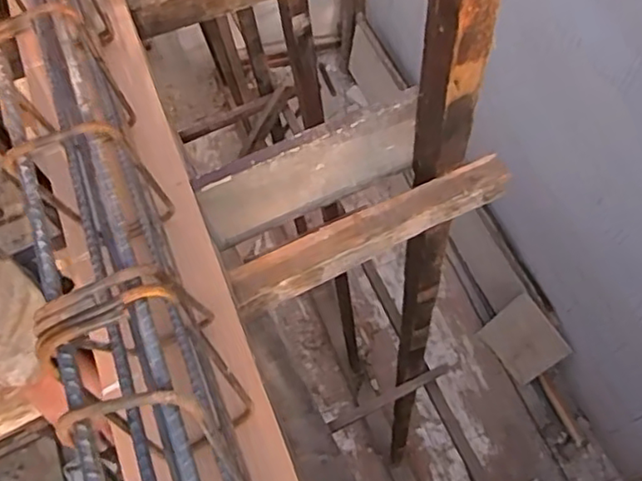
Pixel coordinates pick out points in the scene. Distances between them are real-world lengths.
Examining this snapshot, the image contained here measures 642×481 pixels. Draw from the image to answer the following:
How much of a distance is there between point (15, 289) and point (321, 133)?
38.6cm

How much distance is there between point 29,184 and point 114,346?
156 mm

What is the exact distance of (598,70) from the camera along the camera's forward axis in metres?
2.15

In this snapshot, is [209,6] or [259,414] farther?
[209,6]

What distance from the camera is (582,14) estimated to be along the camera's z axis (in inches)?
82.78

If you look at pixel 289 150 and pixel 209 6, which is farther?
pixel 209 6

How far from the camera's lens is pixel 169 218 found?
2.357ft

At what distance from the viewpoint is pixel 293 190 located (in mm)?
872

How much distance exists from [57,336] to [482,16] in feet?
1.61

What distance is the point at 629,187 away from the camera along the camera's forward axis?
2.26 metres

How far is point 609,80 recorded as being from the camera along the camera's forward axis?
6.960 feet

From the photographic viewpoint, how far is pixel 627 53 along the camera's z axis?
6.558 feet

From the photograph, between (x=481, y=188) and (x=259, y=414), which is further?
(x=481, y=188)

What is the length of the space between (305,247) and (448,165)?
220mm

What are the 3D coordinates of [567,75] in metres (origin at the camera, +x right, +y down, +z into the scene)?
(0.941, -0.630, 2.301)

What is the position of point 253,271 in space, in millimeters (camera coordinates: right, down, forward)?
(-86, 40, 823)

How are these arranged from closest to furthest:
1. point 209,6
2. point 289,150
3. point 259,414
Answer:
1. point 259,414
2. point 289,150
3. point 209,6

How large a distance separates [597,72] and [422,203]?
1666mm

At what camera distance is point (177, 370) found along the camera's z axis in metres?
0.65

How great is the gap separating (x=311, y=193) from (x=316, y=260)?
0.12 meters

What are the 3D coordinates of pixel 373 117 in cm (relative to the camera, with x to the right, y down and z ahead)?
(7.1, -16.2, 81.7)

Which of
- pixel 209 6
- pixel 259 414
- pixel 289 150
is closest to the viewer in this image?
pixel 259 414

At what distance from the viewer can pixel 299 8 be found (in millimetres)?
1277
